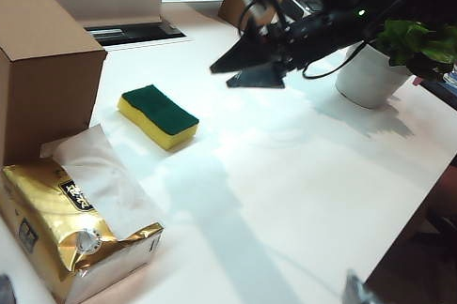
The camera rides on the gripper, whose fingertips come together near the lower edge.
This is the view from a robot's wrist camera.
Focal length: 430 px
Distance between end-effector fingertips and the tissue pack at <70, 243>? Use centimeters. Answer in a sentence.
The distance from the fingertips to the tissue pack at <70, 243> is 30.5 centimeters.
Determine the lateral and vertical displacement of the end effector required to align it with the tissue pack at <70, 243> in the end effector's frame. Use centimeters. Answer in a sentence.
Aligning the claw with the tissue pack at <70, 243> in the end effector's frame takes 12.0 centimeters left and 19.1 centimeters down.
